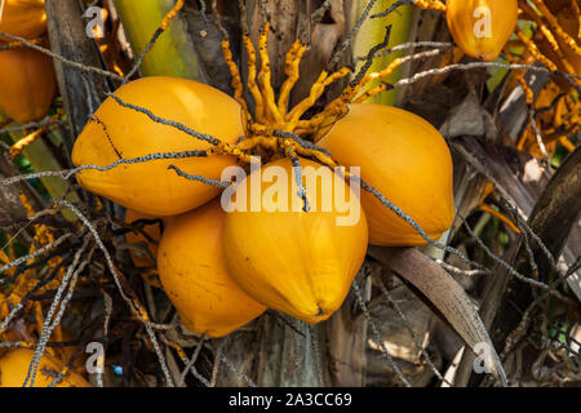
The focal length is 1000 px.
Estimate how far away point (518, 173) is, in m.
1.596
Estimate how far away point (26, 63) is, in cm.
153.3
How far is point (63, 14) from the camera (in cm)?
146.9
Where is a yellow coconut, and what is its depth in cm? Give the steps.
Pixel: (155, 138)
Endpoints: (79, 181), (239, 106)
Size in the image = √((239 − 79)² + (181 − 106)²) = 177 px
Real size ≈ 22.0 cm
Depth = focal length × real size ÷ size in the image = 1000 × 22.0 ÷ 177 = 124.3 cm
